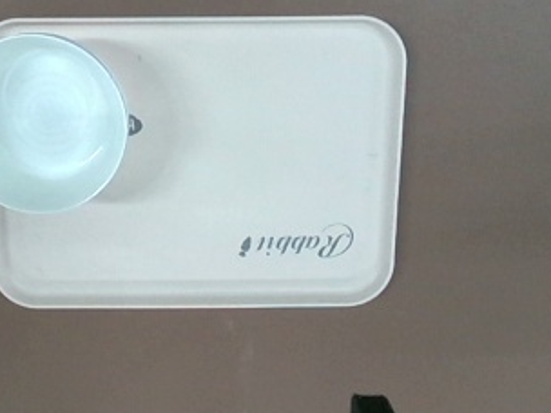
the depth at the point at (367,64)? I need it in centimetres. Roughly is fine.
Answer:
about 51 cm
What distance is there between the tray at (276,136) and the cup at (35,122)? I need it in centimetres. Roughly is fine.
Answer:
about 17 cm
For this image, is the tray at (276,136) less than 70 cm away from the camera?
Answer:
yes
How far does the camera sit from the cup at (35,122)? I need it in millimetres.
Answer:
about 476 mm
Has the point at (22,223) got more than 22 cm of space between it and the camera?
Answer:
yes
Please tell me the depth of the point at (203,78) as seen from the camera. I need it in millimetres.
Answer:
about 498 mm
